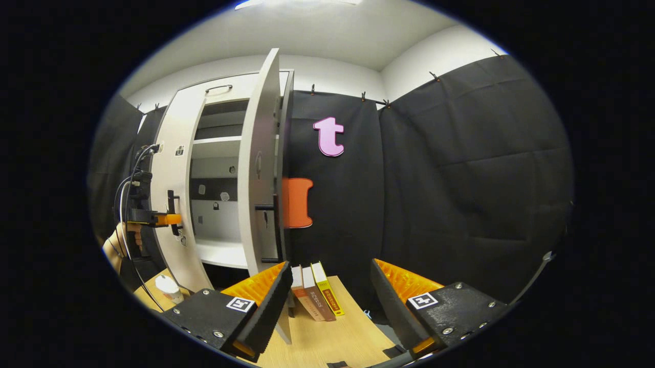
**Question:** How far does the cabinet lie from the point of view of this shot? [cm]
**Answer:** about 62.2 cm

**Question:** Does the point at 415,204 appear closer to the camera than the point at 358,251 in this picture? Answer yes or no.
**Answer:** yes

